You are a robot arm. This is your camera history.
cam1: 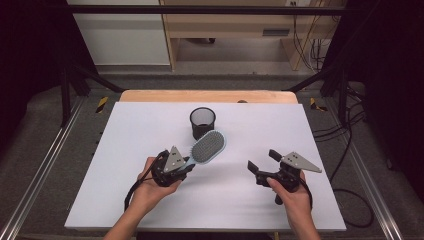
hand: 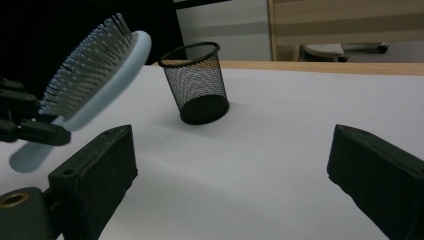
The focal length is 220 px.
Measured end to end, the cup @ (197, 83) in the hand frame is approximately 12.6 cm.
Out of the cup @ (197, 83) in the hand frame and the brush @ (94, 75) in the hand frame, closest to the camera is the brush.
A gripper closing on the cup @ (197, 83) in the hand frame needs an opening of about 7.5 cm.
